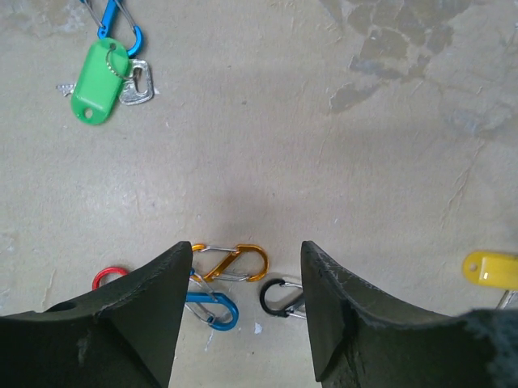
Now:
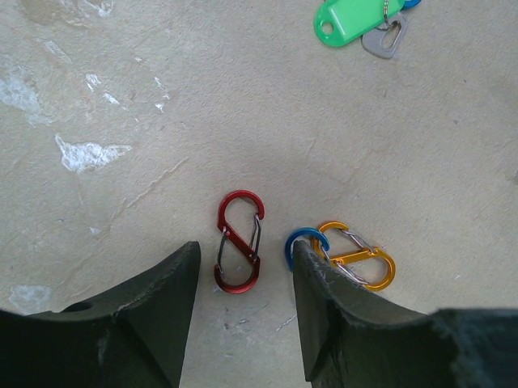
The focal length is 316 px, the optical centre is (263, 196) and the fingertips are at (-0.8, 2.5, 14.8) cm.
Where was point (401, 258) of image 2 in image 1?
[271, 238]
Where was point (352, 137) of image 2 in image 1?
[164, 174]
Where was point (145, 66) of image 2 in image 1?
out of view
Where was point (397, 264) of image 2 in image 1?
[271, 244]
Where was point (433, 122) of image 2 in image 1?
[224, 117]
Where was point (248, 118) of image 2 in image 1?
[77, 215]
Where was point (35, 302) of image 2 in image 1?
out of view
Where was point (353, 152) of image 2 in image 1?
[173, 185]
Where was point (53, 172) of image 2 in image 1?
out of view
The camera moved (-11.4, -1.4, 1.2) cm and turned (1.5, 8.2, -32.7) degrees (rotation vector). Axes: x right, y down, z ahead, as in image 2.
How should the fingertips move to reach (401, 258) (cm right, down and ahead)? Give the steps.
Same point in image 1: (271, 238)
Lens distortion: small
Without the rotation = (271, 238) rotated by (-1.5, -8.2, 32.7) degrees = (201, 231)
Shift in x = 201 - 401 = -200 px
Pixels from centre = 201 - 263 = -62 px
Depth = (focal length * move right - pixels from centre * move ahead) / shift = (316 * (-11.4) - (-62) * 1.2) / (-200) = (-3602.4 - (-74.4)) / (-200) = -3528 / (-200) = 17.6 cm
Right of the camera = (x - centre x) * depth / focal length = (401 - 263) * 17.6 / 316 = 7.7 cm
Down from the camera = (y - centre y) * depth / focal length = (258 - 196) * 17.6 / 316 = 3.5 cm
From the fingertips = (right, down, depth) - fingertips = (7.7, 3.5, 17.6) - (-0.8, 2.5, 14.8) = (8.5, 1.0, 2.8) cm
Between the fingers? no
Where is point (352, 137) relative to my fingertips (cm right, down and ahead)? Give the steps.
Same point in image 1: (164, 174)
Lens distortion: small
Without the rotation = (164, 174) rotated by (-1.5, -8.2, 32.7) degrees = (142, 116)
Shift in x = 142 - 352 = -210 px
Pixels from centre = 142 - 263 = -121 px
Depth = (focal length * move right - pixels from centre * move ahead) / shift = (316 * (-11.4) - (-121) * 1.2) / (-210) = (-3602.4 - (-145.2)) / (-210) = -3457.2 / (-210) = 16.5 cm
Right of the camera = (x - centre x) * depth / focal length = (352 - 263) * 16.5 / 316 = 4.6 cm
Down from the camera = (y - centre y) * depth / focal length = (137 - 196) * 16.5 / 316 = -3.1 cm
From the fingertips = (right, down, depth) - fingertips = (4.6, -3.1, 16.5) - (-0.8, 2.5, 14.8) = (5.4, -5.6, 1.7) cm
Between the fingers? no
